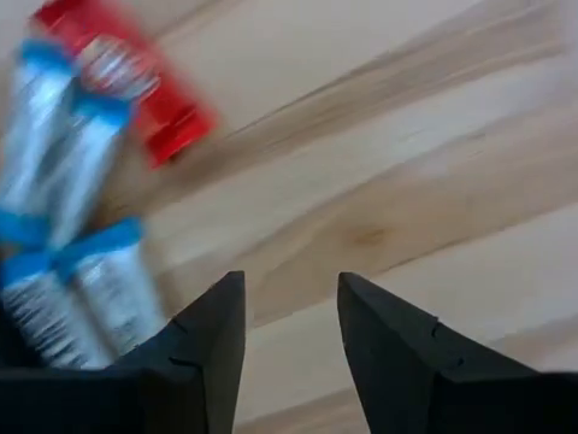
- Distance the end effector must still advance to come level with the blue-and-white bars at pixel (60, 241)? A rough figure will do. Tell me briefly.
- Close to 0.07 m.
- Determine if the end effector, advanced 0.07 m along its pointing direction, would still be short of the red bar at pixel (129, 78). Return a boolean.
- True
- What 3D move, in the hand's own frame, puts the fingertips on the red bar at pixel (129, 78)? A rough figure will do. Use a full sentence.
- The gripper should go 0.07 m left, 0.06 m up and 0.08 m forward.
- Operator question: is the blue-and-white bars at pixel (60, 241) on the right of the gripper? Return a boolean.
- False
